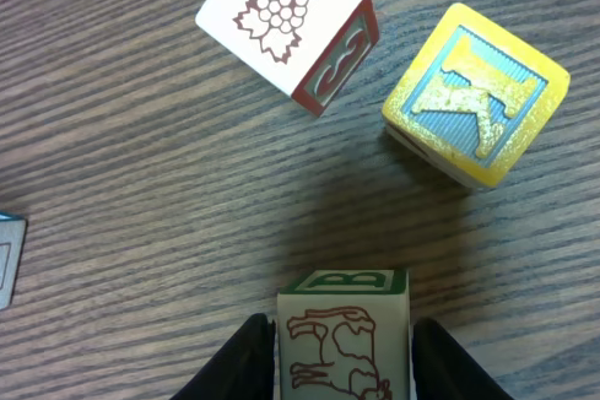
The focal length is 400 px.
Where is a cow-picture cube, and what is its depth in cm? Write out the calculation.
Pixel: (342, 307)
Edge pixels: (280, 341), (407, 341)
Size in the image = 407 - 280 = 127 px
Actual size ≈ 2.7 cm
Distance from the camera = focal length · actual size / size in the image = 400 · 2.7 / 127 = 8.5 cm
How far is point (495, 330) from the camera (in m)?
0.114
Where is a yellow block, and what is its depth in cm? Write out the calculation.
Pixel: (476, 96)
Edge pixels: (414, 58), (533, 139)
Size in the image = √((533 - 414)² + (139 - 58)²) = 144 px
Actual size ≈ 3.1 cm
Distance from the camera = focal length · actual size / size in the image = 400 · 3.1 / 144 = 8.6 cm
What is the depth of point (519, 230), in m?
0.113
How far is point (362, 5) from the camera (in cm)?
9.2
